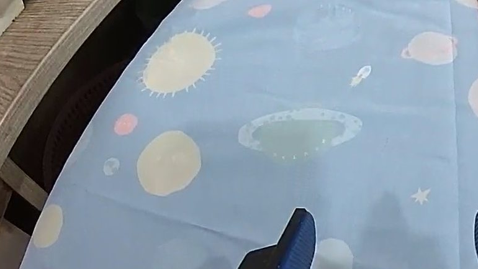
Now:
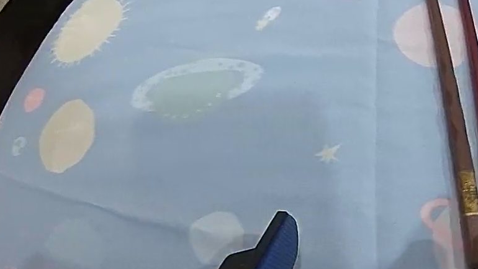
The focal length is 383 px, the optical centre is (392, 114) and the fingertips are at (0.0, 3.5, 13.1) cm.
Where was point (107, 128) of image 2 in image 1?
[213, 161]
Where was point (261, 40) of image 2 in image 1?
[354, 95]
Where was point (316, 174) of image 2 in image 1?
[410, 212]
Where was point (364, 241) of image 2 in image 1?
out of view
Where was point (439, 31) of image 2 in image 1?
out of view
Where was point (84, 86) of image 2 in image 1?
[182, 118]
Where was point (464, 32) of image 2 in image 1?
out of view
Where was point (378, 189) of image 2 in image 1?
[460, 227]
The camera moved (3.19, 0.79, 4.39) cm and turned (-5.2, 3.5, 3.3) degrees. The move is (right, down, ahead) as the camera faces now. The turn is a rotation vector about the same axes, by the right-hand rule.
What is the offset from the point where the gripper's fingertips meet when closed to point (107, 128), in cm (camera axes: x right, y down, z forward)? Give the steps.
Match in image 1: (213, 161)
Lens distortion: too large to triangulate
Depth ≈ 16.1 cm
Right of the camera ≈ -15.1 cm
Down from the camera ≈ 0.8 cm
Offset = (right, down, depth) − fingertips = (-15.1, 0.8, 16.1) − (0.0, 3.5, 13.1) = (-15.1, -2.7, 3.0) cm
Would closing now pinch that exact spot? no
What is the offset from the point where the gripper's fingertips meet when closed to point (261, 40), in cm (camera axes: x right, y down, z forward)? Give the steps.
Match in image 1: (354, 95)
Lens distortion: too large to triangulate
Depth ≈ 19.6 cm
Right of the camera ≈ -7.1 cm
Down from the camera ≈ -4.0 cm
Offset = (right, down, depth) − fingertips = (-7.1, -4.0, 19.6) − (0.0, 3.5, 13.1) = (-7.1, -7.5, 6.5) cm
Would closing now pinch that exact spot? no
